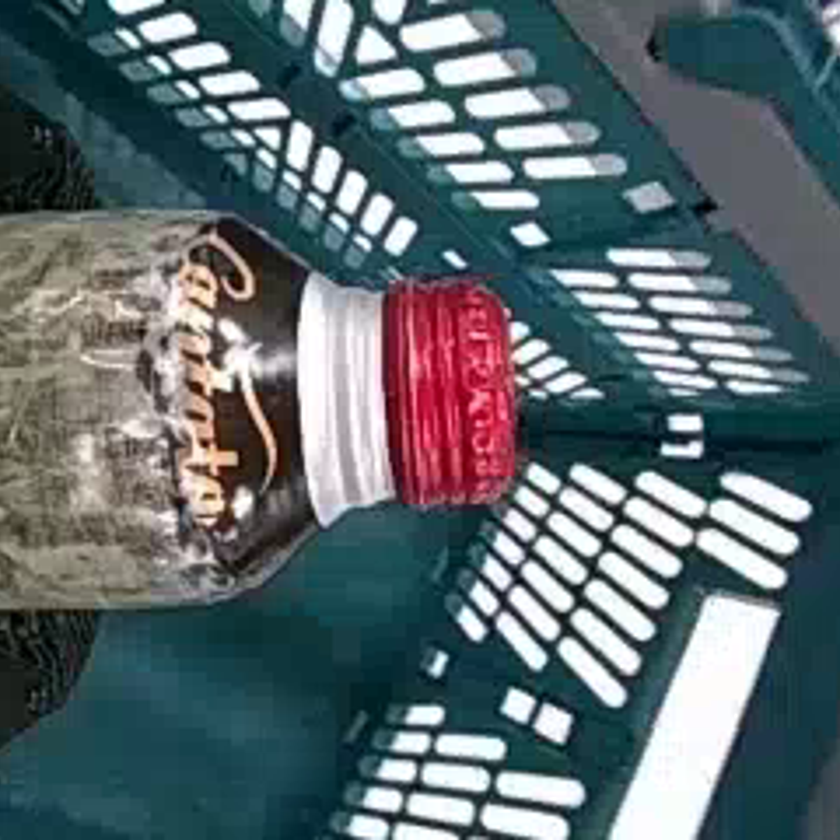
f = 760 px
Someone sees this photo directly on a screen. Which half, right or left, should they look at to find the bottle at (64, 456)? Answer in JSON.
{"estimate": "left"}
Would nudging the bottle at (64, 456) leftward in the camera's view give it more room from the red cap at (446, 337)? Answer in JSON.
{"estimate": "yes"}
